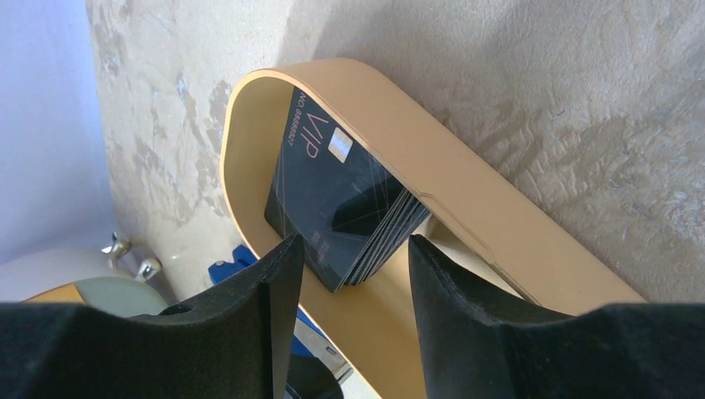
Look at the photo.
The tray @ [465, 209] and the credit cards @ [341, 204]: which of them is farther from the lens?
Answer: the credit cards
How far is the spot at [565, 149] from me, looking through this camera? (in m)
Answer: 0.11 meters
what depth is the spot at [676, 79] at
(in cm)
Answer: 9 centimeters
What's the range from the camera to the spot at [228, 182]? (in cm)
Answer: 17 centimeters
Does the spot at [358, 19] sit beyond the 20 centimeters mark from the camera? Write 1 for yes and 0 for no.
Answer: 0
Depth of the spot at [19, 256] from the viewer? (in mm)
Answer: 551 millimeters
